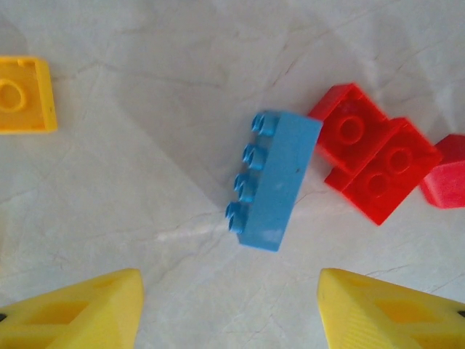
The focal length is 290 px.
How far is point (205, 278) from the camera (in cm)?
16.9
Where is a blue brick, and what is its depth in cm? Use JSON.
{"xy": [275, 179], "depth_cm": 12.6}
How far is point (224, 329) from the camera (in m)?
0.179
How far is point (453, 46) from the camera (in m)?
0.153
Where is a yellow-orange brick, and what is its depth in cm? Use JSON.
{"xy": [25, 94], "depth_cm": 12.3}
